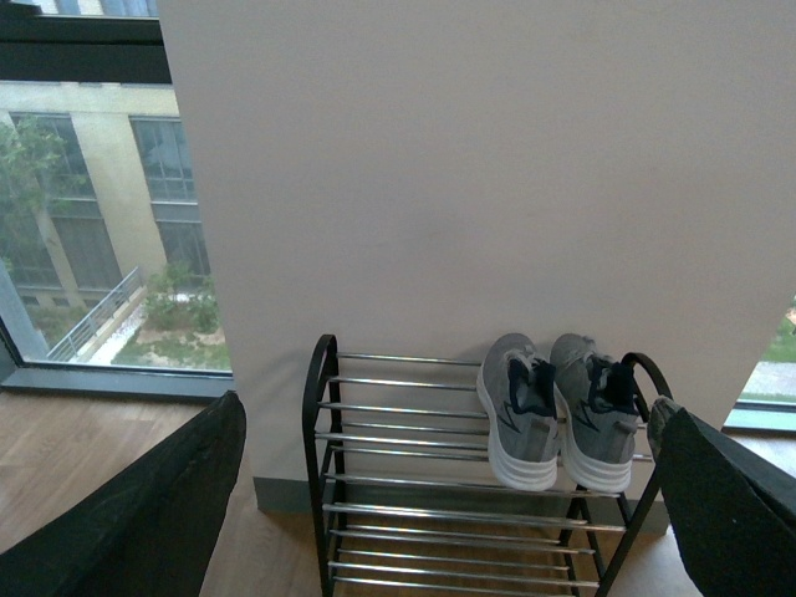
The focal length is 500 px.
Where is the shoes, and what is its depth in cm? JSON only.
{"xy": [521, 417], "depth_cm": 56.8}
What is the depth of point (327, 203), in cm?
65.4
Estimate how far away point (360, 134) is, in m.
0.61
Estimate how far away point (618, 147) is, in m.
0.59
